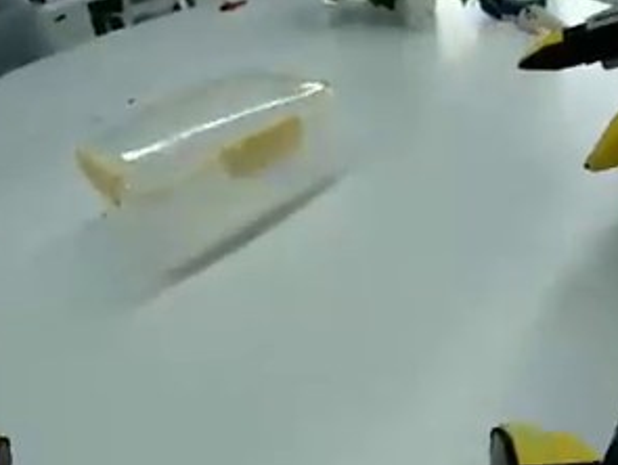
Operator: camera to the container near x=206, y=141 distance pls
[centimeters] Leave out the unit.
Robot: 26.0
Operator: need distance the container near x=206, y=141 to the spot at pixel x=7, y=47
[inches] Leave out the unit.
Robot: 38.4
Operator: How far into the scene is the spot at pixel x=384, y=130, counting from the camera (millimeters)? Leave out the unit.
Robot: 425
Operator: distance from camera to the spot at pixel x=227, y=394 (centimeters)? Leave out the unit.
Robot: 20.9
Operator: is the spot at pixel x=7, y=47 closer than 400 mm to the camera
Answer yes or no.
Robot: no
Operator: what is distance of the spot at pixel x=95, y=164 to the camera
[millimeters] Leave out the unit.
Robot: 251
